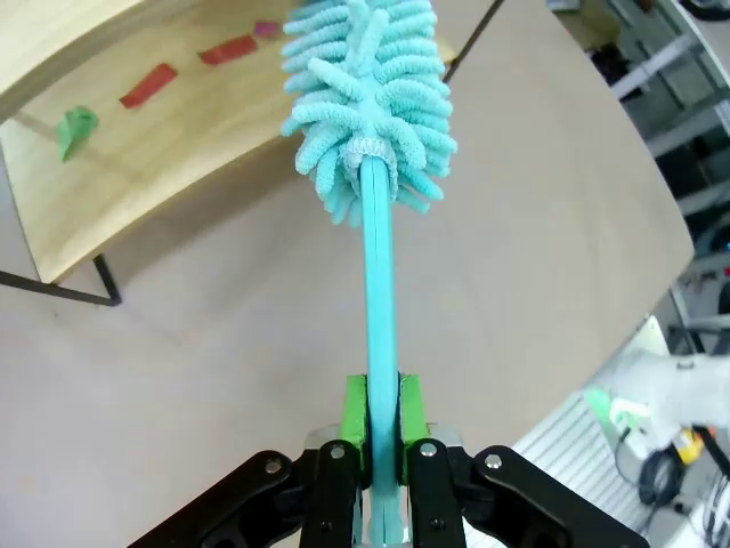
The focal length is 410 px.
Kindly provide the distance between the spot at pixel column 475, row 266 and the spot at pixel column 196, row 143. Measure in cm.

About 34.0 centimeters.

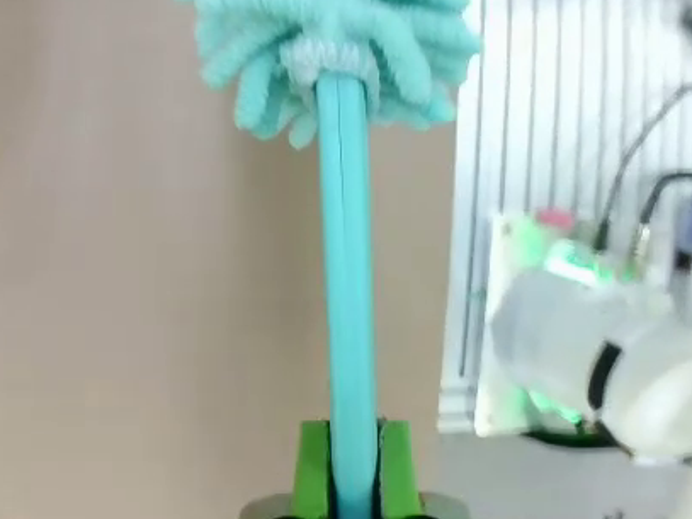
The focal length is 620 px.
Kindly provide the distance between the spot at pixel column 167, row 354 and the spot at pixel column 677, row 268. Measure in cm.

About 58.8 centimeters.

